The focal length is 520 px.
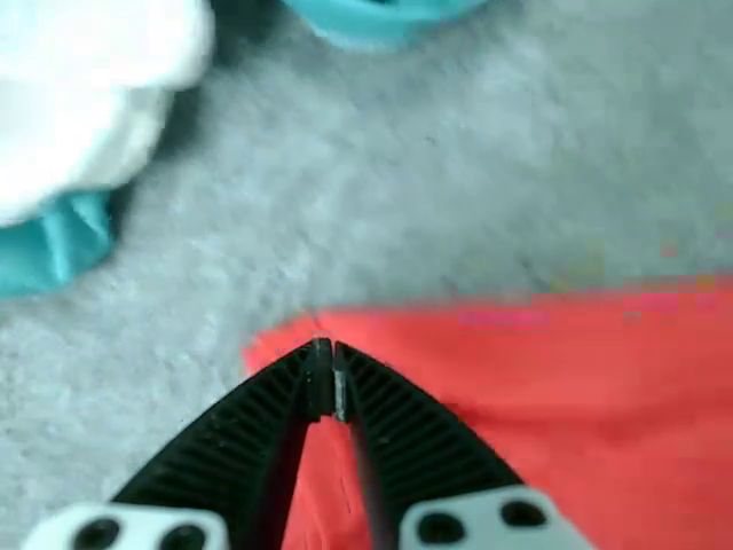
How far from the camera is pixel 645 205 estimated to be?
0.458 feet

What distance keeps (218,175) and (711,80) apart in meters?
0.13

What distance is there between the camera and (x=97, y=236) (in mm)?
134

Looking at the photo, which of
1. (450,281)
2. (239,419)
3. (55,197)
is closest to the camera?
(239,419)

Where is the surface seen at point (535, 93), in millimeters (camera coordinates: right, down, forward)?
(46, -44, 131)

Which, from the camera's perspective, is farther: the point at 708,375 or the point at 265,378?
the point at 708,375

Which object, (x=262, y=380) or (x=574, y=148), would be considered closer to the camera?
(x=262, y=380)

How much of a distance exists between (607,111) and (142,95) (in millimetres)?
112

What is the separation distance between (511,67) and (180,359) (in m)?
0.12

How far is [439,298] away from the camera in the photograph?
0.481 feet

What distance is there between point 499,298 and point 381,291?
0.03 meters

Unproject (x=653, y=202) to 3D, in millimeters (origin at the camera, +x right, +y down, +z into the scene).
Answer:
(80, -17, 139)

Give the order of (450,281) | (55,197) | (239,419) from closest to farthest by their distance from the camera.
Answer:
1. (239,419)
2. (55,197)
3. (450,281)

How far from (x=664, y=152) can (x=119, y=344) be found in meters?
0.16

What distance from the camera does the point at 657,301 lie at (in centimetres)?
14.6

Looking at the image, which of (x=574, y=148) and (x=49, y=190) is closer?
(x=49, y=190)

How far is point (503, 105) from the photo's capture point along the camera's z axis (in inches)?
5.20

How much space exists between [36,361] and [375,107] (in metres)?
0.12

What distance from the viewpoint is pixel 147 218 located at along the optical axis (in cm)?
14.0

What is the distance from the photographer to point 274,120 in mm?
132

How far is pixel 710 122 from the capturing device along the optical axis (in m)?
0.13

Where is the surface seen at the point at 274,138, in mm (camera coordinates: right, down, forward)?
(-20, -33, 134)

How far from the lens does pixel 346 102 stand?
0.13m
